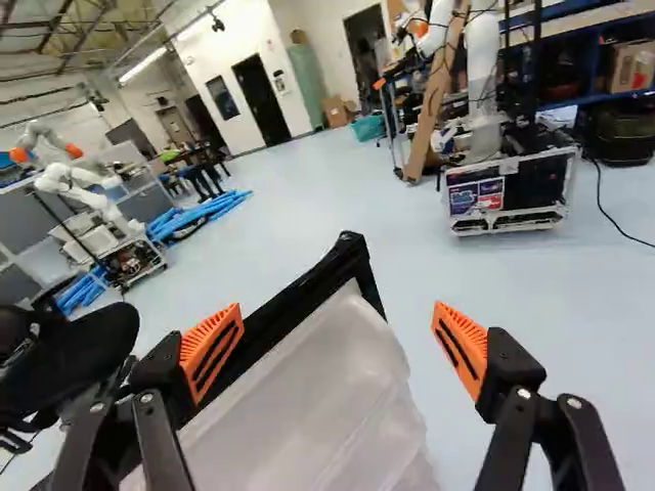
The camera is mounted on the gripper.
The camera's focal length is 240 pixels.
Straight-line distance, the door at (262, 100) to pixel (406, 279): 7.09 m.
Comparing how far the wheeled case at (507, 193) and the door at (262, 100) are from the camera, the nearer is the wheeled case.
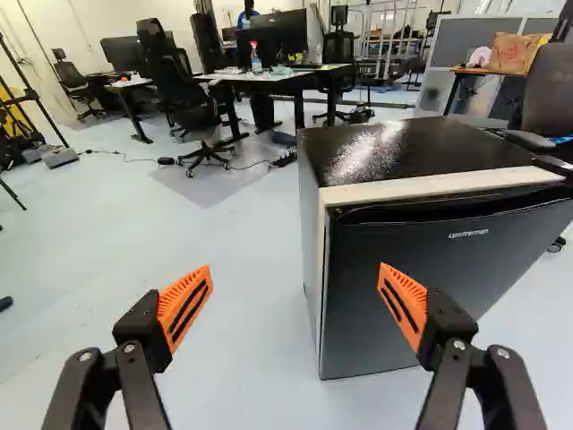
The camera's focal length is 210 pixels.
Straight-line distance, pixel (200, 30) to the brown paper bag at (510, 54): 4.31 m.
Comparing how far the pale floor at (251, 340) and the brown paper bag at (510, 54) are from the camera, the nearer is the pale floor.
